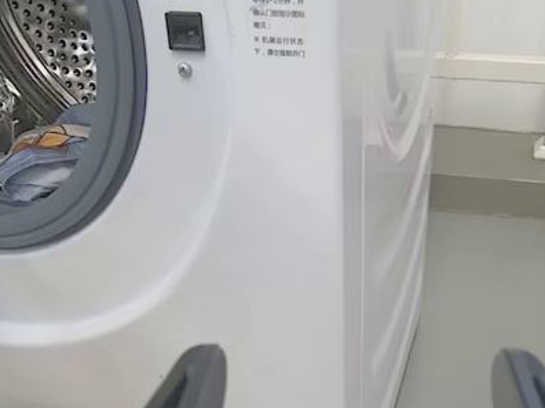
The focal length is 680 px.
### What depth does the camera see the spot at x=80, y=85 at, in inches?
It's roughly 32.2 inches from the lens.

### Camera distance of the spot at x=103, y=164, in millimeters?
Somewhere near 461 millimeters.

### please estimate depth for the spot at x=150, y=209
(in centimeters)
Its depth is about 46.7 centimeters.

